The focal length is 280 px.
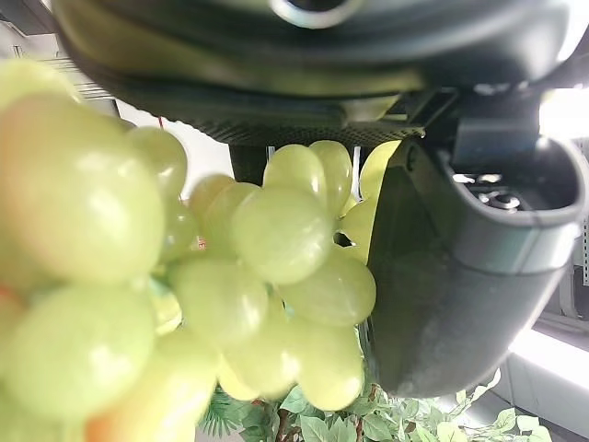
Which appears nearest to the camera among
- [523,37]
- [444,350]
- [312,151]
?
[523,37]

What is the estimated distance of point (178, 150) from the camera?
7.1 cm

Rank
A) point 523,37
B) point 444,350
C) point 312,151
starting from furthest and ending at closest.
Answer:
point 312,151
point 444,350
point 523,37

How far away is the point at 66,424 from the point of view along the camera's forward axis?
0.184ft

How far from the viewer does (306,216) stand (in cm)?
7.1

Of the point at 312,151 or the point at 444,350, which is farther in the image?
the point at 312,151

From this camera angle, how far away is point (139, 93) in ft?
0.17

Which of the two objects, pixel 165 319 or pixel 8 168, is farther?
pixel 165 319

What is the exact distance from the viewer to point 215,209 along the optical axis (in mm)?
78

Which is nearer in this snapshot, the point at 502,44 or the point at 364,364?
the point at 502,44

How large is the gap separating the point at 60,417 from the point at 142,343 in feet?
0.06

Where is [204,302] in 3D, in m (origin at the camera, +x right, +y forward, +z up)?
(-0.026, 0.069, -0.018)

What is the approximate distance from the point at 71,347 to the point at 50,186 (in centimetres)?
3.0

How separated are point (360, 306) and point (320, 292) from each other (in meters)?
0.01

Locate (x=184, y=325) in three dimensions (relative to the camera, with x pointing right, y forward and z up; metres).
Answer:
(-0.033, 0.072, -0.025)

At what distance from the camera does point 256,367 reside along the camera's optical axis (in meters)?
0.07

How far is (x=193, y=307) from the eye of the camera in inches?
2.76

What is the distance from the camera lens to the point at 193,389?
6.6cm

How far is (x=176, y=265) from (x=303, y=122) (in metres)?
0.05

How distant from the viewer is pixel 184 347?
0.07 m

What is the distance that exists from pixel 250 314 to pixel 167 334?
21 millimetres

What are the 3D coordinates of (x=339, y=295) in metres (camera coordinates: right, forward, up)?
(0.008, 0.073, -0.017)

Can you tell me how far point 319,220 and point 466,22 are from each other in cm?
4.6
